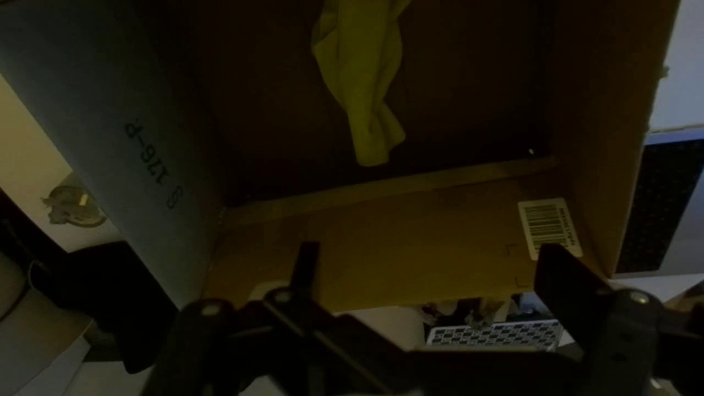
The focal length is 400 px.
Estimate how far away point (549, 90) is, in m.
0.488
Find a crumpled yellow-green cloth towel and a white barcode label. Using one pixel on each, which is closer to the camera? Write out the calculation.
Crumpled yellow-green cloth towel: pixel (359, 71), depth ≈ 47.7 cm
White barcode label: pixel (546, 223), depth ≈ 43.2 cm
Comparison: 43.2 < 47.7
Closer to the camera: white barcode label
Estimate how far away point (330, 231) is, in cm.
49.8
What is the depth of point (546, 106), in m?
0.502
